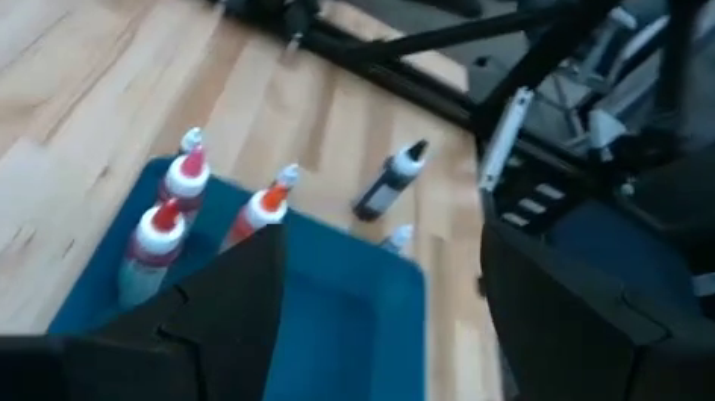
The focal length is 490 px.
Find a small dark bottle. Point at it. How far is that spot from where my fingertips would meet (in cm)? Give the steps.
Where the fingertips would meet: pixel (388, 248), depth ≈ 11.0 cm
Small dark bottle: pixel (405, 164), depth ≈ 48.7 cm
Forward = object depth - fingertip depth = 48.7 - 11.0 = 37.7 cm
Right of the fingertips ≈ 5.2 cm
Down from the fingertips ≈ -1.7 cm
Total distance = sqrt(forward^2 + right^2 + down^2) = sqrt(37.7^2 + 5.2^2 + (-1.7)^2) = 38.1 cm
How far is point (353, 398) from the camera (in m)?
0.407
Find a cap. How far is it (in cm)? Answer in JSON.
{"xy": [165, 217], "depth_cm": 30.6}
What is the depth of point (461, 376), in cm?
47.1
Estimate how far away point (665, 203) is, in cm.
155.5
